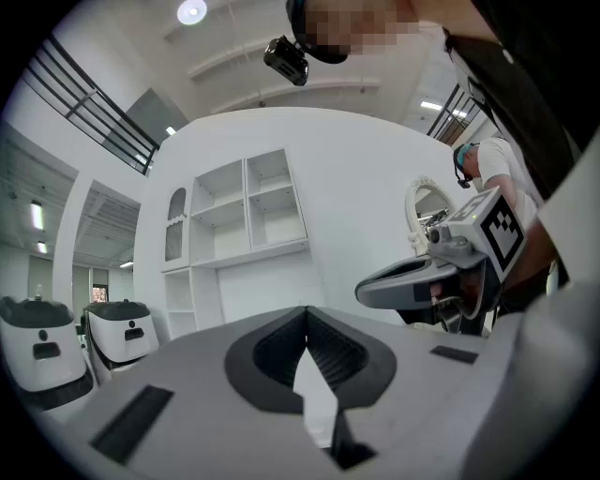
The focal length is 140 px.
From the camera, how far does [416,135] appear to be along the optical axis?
43.16 inches

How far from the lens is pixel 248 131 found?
1.284 meters

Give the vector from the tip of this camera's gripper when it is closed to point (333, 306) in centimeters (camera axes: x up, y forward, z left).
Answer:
(-36.3, 70.5, -18.6)

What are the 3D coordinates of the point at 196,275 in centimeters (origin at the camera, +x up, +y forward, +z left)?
(-21.9, 72.5, 63.2)

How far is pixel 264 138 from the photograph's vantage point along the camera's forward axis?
4.008 ft

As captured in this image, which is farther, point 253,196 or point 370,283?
point 253,196

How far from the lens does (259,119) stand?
1.329m

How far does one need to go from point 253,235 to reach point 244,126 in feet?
4.897

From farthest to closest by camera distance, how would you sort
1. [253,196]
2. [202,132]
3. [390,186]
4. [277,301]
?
[202,132] > [390,186] > [277,301] > [253,196]

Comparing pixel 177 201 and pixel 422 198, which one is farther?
pixel 422 198

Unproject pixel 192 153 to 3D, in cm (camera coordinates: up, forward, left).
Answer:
(105.6, 133.7, 134.4)

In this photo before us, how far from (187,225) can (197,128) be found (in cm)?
191.5

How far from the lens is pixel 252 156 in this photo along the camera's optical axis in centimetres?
83.1

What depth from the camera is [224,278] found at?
0.927 m

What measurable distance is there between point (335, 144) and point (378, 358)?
141.4 cm

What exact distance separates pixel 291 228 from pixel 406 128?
170.1 centimetres

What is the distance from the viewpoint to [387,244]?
34.30 inches

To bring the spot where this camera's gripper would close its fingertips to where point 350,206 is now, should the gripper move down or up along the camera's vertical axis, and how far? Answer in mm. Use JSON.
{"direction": "up", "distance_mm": 280}

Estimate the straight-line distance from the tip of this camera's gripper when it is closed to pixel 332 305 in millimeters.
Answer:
812

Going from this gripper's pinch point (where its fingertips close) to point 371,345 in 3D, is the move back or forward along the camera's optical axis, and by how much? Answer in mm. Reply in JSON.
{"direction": "back", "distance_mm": 61}

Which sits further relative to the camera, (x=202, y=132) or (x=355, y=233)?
(x=202, y=132)

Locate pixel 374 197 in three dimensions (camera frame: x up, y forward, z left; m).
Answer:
(0.306, 0.960, -0.537)

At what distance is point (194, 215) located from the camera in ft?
2.550

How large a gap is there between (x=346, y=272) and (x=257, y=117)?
1.910 m

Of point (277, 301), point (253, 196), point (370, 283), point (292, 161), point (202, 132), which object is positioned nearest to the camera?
point (370, 283)

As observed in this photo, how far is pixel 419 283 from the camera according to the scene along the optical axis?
0.339 ft

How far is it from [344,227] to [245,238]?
693 mm
